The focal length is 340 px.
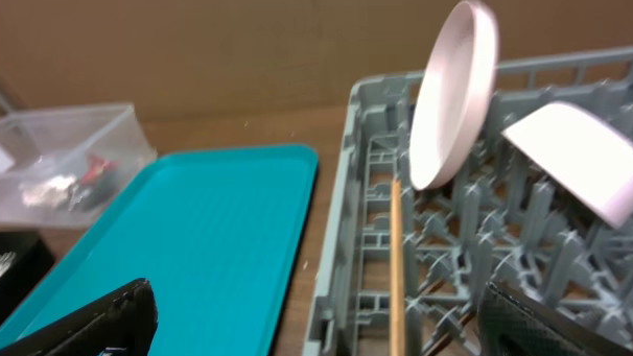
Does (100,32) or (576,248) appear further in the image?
(100,32)

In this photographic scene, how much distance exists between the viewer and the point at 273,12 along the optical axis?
0.551 metres

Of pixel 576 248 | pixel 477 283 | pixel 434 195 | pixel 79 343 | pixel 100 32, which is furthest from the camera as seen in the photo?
pixel 100 32

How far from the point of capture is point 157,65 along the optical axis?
655mm

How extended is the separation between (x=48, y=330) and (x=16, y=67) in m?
0.930

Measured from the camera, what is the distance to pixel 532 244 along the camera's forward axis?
0.973 feet

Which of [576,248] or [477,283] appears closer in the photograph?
[576,248]

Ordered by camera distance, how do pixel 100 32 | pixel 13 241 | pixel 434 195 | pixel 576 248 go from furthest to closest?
pixel 100 32, pixel 13 241, pixel 434 195, pixel 576 248

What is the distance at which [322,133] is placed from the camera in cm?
57.0

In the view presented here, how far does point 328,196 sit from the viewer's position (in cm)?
44.1

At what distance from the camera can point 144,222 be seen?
47.3 cm

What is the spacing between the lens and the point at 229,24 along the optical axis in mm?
577

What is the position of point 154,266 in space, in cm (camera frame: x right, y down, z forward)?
(-19.4, 10.6, 40.3)

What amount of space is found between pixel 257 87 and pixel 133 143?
0.240 m

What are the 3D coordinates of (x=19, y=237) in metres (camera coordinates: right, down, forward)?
(-0.391, 0.078, 0.441)

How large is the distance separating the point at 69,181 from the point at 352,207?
41.5 centimetres

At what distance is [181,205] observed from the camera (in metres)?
0.489

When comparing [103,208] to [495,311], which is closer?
[495,311]

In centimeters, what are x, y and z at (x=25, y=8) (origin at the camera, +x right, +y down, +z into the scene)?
(-55.0, -32.1, 63.1)

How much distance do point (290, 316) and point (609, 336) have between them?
0.801 feet

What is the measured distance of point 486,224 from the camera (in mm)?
325

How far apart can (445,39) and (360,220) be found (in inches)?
8.54

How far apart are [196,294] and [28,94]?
744 mm
